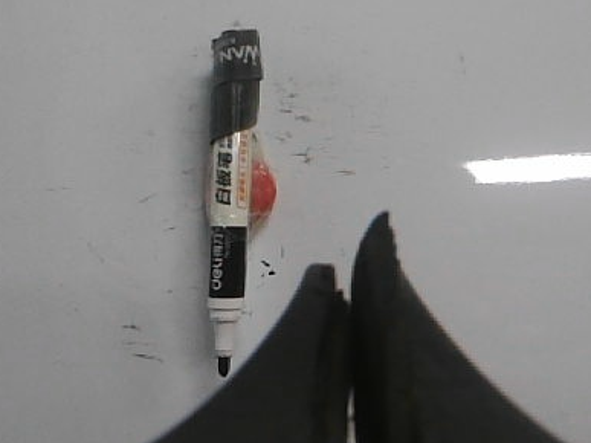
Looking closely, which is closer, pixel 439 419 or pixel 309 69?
pixel 439 419

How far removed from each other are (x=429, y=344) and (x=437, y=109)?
0.24m

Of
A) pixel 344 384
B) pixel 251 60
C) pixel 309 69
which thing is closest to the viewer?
pixel 344 384

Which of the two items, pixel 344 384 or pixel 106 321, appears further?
pixel 106 321

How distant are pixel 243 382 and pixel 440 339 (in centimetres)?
2.5

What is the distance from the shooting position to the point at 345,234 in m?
0.33

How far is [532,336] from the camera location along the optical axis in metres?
0.32

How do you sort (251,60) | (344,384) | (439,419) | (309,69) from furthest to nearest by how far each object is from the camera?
(309,69), (251,60), (344,384), (439,419)

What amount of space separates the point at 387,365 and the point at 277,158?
0.802 feet

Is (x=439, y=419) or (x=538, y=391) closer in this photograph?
(x=439, y=419)

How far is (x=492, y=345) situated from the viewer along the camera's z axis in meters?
0.32

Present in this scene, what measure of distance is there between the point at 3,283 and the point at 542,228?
0.762ft

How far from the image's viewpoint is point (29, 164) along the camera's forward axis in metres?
0.34

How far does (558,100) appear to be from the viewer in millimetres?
320

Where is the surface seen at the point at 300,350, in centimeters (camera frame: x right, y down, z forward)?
(0.1, 1.6, 9.5)

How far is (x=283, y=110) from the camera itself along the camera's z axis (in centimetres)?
32.9

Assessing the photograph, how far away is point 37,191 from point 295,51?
0.416 feet

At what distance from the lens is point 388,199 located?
1.070ft

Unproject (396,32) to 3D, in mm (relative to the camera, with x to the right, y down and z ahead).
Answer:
(45, -84, 325)

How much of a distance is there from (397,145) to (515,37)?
0.235 ft

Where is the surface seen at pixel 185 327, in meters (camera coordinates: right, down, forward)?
(-0.047, 0.045, 0.333)

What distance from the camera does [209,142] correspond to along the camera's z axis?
1.012 feet

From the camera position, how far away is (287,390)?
0.08 m
